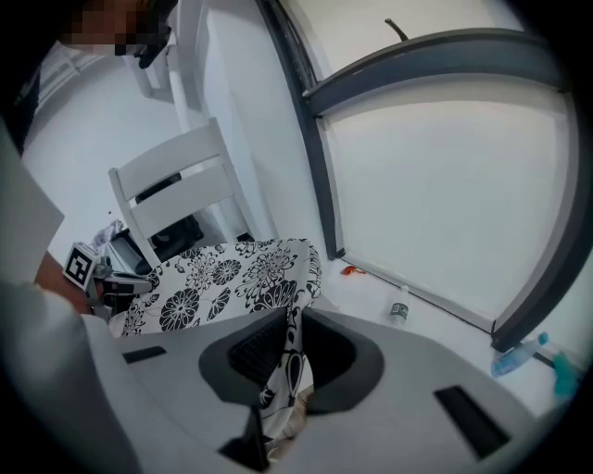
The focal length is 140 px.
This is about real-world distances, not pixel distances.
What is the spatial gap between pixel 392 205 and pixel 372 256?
0.994ft

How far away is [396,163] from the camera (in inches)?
14.44

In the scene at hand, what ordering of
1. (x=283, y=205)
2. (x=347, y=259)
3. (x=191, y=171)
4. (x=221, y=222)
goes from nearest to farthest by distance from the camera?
1. (x=191, y=171)
2. (x=283, y=205)
3. (x=347, y=259)
4. (x=221, y=222)

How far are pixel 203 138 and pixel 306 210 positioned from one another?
491mm

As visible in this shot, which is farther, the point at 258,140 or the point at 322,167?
the point at 322,167

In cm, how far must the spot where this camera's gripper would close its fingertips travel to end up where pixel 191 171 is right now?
43.2

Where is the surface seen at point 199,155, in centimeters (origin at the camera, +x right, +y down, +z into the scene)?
(-26.9, -22.9, 31.1)

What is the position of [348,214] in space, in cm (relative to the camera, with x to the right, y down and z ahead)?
(26.0, -11.8, 66.5)

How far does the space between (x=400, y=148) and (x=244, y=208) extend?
0.526 m

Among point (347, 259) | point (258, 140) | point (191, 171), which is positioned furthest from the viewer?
point (347, 259)

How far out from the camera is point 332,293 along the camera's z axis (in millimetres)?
645

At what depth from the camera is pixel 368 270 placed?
656mm

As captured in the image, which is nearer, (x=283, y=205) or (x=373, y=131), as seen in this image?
(x=373, y=131)

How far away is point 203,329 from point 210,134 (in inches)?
18.16

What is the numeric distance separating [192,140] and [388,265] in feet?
2.900

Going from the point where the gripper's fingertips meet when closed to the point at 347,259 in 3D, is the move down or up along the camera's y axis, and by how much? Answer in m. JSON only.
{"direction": "down", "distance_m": 0.071}

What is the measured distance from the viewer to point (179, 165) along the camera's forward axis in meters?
0.292

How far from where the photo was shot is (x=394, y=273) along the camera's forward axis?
0.573 m

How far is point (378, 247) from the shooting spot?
1.966ft

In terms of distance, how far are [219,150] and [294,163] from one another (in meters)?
0.311

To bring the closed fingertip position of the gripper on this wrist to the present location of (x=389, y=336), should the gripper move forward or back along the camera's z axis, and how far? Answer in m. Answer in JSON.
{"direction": "back", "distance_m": 0.050}

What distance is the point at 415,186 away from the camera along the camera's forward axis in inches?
13.77

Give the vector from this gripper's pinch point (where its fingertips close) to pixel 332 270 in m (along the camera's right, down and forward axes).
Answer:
(0.205, 0.129, 0.647)

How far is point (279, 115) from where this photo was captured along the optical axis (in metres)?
0.448

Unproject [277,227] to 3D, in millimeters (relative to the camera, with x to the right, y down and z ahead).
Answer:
(-82, -47, 603)

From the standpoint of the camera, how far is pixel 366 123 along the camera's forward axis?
1.208 feet
